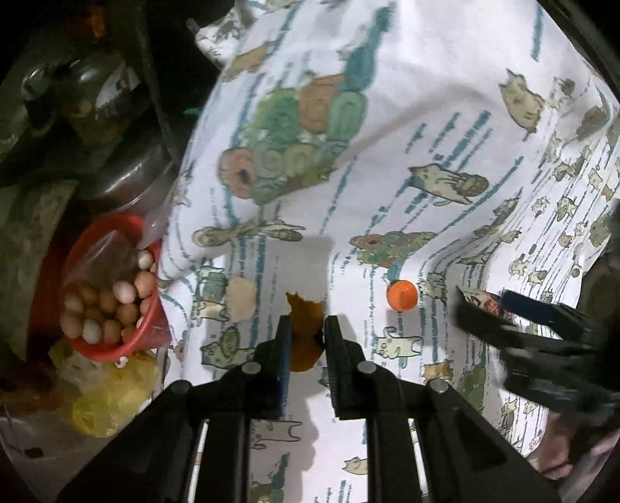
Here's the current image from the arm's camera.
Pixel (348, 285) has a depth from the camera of 221 mm.
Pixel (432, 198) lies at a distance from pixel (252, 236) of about 143 mm.
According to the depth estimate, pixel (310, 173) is 107 mm from the camera.
